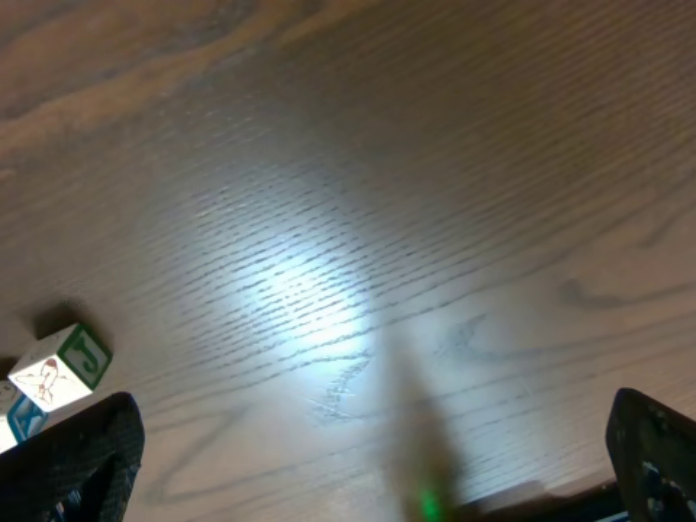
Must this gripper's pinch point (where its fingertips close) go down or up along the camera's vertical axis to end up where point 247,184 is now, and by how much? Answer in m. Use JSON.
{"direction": "up", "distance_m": 0.073}

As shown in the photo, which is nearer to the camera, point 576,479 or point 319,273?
point 319,273

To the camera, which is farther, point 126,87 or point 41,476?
point 126,87

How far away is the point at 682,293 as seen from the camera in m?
0.284

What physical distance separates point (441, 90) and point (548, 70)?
5.3 cm

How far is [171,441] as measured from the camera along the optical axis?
1.023 feet

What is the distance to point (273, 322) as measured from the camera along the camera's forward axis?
10.85 inches

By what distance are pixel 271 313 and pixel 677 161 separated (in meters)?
0.240

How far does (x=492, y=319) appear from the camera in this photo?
0.934 feet

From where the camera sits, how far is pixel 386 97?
224mm

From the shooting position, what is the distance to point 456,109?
0.228m

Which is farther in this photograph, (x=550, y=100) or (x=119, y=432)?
(x=550, y=100)

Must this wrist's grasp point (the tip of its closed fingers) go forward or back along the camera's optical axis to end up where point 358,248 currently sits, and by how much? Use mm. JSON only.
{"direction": "forward", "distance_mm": 163}

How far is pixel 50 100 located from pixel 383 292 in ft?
0.617

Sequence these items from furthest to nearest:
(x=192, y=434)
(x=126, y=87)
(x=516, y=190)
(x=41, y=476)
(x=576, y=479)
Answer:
(x=576, y=479), (x=192, y=434), (x=516, y=190), (x=126, y=87), (x=41, y=476)

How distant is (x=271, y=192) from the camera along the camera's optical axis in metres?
0.241

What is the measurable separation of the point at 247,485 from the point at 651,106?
34.3 centimetres

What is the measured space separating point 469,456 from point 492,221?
0.181 metres

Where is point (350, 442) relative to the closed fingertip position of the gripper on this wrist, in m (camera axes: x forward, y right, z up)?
(0.227, -0.002, -0.090)

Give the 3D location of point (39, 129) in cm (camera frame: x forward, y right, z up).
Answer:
(22.1, -14.3, 6.1)

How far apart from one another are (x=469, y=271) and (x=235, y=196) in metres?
0.135

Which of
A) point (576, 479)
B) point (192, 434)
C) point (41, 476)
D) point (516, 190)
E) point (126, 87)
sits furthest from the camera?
point (576, 479)

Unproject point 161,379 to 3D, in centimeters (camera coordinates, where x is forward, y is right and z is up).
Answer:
(28.9, -11.2, -7.2)

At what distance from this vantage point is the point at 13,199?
23.5 cm

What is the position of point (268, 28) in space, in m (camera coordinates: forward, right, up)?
(0.208, -0.035, 0.103)

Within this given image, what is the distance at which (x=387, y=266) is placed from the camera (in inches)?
10.40

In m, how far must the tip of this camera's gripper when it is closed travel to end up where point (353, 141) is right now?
0.166
